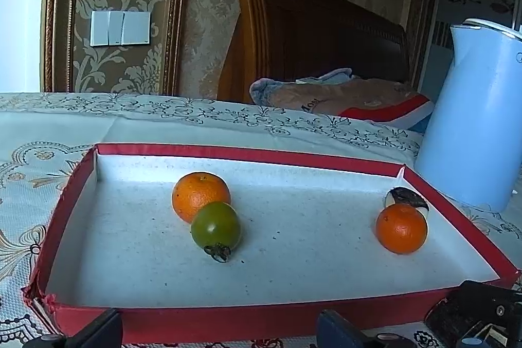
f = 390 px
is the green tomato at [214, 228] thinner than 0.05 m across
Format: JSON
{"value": true}
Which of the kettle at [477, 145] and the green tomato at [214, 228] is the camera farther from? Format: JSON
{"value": "kettle"}
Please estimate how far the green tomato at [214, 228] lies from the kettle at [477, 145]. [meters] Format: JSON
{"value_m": 0.362}
